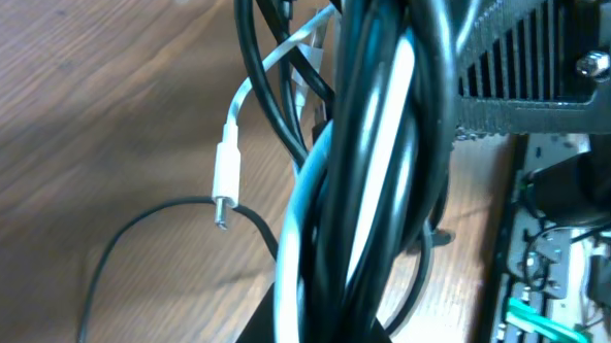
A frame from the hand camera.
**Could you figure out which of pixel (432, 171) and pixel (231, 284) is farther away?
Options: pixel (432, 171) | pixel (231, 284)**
pixel (231, 284)

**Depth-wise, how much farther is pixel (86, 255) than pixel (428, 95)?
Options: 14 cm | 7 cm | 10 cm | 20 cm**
20 cm

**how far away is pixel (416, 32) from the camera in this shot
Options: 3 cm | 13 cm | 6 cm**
6 cm

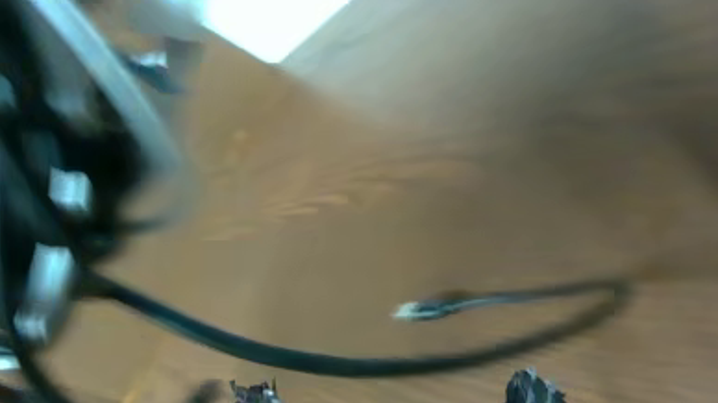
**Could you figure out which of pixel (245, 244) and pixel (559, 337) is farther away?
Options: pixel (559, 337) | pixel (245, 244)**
pixel (245, 244)

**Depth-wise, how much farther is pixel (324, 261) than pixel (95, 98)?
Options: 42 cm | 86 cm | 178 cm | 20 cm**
42 cm

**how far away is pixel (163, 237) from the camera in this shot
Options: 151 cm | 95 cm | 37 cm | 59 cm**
95 cm

